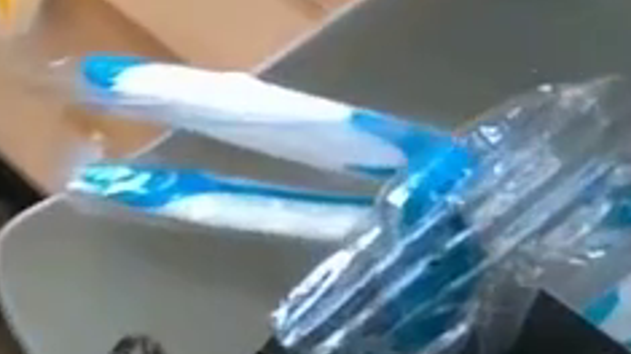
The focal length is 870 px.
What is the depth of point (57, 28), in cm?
29.1
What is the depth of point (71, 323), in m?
0.217
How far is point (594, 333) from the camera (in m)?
0.078
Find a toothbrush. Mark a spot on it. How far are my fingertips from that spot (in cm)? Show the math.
Where the fingertips would meet: pixel (424, 272), depth ≈ 10.9 cm
Toothbrush: pixel (253, 113), depth ≈ 17.1 cm
Ahead = object depth - fingertip depth = 17.1 - 10.9 = 6.2 cm
Right of the fingertips ≈ -2.7 cm
Down from the fingertips ≈ -2.1 cm
Total distance = sqrt(ahead^2 + right^2 + down^2) = sqrt(6.2^2 + (-2.7)^2 + (-2.1)^2) = 7.1 cm
